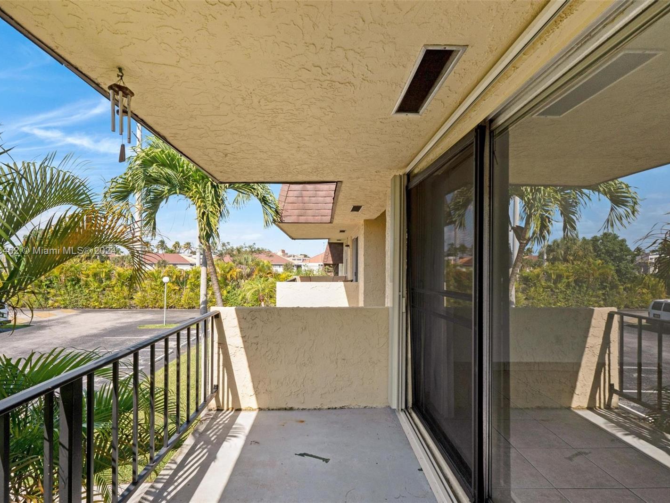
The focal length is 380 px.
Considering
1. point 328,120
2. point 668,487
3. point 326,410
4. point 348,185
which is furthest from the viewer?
point 348,185

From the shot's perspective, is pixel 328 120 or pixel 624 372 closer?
pixel 624 372

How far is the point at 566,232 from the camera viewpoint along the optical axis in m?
1.25

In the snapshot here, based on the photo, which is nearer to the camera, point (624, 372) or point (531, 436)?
point (624, 372)

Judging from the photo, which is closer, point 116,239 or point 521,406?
point 521,406

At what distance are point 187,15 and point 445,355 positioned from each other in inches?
86.5

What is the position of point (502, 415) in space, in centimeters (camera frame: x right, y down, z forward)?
(72, 71, 164)

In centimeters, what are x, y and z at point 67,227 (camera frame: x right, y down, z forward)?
(-161, -14, 235)

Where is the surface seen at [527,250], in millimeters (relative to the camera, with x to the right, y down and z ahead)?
(745, -3, 1470)

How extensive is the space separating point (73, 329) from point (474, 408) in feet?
47.9

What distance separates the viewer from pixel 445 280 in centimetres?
243

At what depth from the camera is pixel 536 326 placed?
4.62ft

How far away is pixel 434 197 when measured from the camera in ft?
9.02

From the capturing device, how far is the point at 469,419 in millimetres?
1972

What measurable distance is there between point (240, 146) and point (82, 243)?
1211 mm

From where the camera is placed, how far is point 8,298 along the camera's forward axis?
2.29m

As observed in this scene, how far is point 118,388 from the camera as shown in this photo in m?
1.87

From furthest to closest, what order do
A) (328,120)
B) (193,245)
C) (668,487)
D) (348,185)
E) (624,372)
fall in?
(193,245) → (348,185) → (328,120) → (624,372) → (668,487)

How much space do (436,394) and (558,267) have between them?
164 centimetres

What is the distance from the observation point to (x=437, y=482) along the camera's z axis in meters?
2.22

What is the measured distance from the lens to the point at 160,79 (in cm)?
176

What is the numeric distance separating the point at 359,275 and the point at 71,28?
661 centimetres

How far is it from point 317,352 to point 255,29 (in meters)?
2.70
